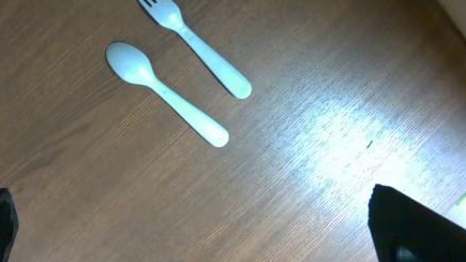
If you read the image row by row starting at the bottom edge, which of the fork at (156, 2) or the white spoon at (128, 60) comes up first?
the white spoon
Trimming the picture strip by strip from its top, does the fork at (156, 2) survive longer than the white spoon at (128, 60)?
no
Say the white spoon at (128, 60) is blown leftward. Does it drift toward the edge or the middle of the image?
the edge
